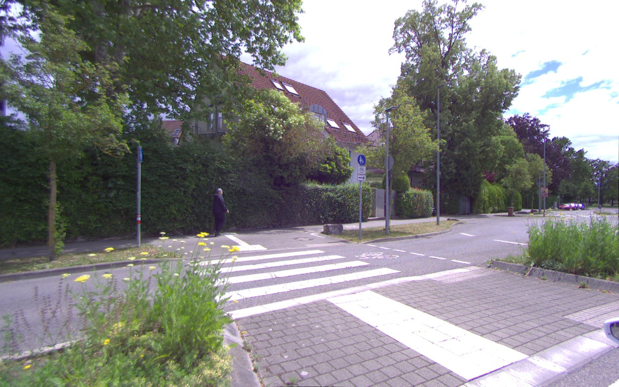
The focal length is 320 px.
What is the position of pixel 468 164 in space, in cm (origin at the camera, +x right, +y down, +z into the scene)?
(1616, -311, 3280)

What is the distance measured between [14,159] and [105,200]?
2361 mm

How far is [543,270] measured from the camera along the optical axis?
245 inches

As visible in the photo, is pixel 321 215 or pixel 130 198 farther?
pixel 321 215

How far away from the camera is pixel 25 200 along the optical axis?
29.0 ft

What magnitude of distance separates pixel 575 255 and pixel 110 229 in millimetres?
12494

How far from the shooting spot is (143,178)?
425 inches

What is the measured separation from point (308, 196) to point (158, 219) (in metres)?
7.65

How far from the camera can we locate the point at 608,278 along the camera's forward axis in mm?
5336

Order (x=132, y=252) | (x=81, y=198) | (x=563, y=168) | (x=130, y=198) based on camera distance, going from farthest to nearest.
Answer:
(x=563, y=168) → (x=130, y=198) → (x=81, y=198) → (x=132, y=252)

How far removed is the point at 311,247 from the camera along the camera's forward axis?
370 inches

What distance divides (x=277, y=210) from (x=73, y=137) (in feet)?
30.6

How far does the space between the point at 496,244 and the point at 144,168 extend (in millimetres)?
11827

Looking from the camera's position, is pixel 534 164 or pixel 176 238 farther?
pixel 534 164

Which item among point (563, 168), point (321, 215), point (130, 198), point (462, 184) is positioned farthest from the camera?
point (563, 168)

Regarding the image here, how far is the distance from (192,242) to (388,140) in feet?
32.7

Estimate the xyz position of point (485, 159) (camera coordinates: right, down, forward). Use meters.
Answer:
(18.93, -3.75, 34.57)

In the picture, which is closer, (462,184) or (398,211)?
(398,211)

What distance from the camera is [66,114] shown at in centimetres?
622

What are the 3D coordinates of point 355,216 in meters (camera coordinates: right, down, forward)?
(2.73, 1.22, 19.78)

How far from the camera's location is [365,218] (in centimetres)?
2048

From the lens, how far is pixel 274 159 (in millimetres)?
14958

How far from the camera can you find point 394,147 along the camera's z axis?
585 inches
